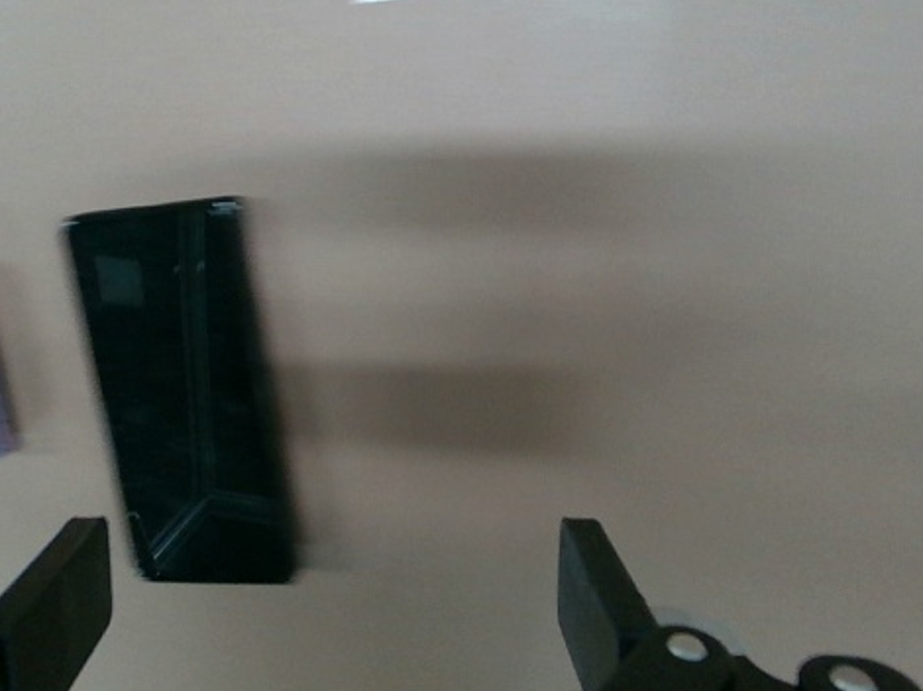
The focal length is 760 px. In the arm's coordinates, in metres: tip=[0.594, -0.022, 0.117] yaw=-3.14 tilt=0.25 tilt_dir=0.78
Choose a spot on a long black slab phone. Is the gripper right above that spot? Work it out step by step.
Long black slab phone: at (183, 381)
Where the gripper would land: (415, 327)
Gap right in the picture ≈ -0.089 m
Gap up in the picture ≈ -0.022 m
Picture right, in the arm's axes = (cos(yaw), sin(yaw)) = (cos(-3.14), sin(-3.14)) = (-1.000, -0.002)
Picture up, in the arm's axes = (-sin(yaw), cos(yaw)) = (0.002, -1.000)
Move = gap right * picture right + gap up * picture up = -0.089 * (-1.000, -0.002) + (-0.022) * (0.002, -1.000) = (0.089, 0.022) m
New position = tip + move = (0.594, -0.022) + (0.089, 0.022) = (0.683, 0.000) m
Distance to move = sqrt(0.089^2 + 0.022^2) = 0.092 m
Lined up (within 0.02 m)? 0.092 >= 0.02, so no
